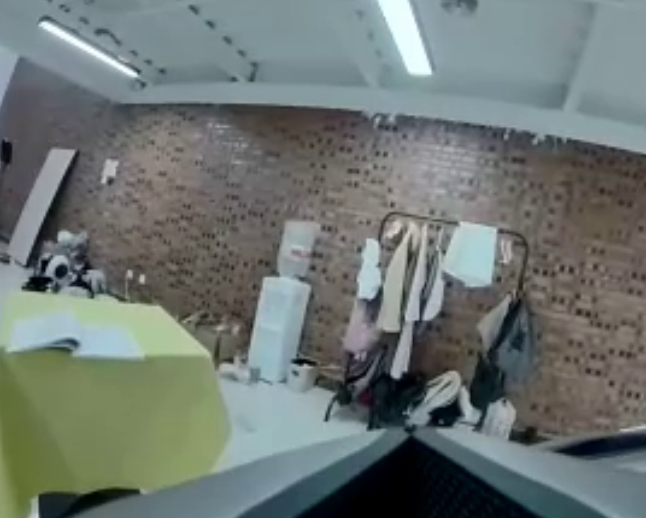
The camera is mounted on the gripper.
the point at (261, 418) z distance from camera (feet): 8
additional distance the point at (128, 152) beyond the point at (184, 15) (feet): 5
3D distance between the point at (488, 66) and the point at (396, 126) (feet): 3
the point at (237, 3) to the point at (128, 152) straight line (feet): 9
